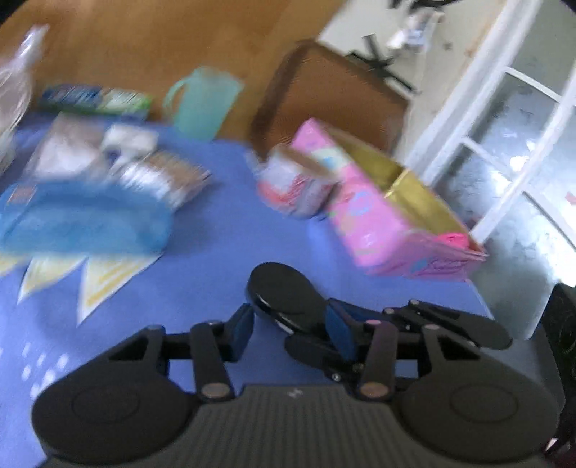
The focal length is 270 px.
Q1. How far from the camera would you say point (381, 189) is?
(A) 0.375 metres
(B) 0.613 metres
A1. B

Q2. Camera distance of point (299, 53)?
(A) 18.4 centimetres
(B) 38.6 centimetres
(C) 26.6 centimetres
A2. B

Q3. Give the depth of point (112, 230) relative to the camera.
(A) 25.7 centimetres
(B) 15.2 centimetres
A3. B

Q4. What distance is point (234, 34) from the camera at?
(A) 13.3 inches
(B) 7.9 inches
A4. A

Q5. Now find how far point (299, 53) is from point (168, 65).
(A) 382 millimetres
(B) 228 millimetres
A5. B

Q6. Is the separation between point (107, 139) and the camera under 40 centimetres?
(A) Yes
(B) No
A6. A

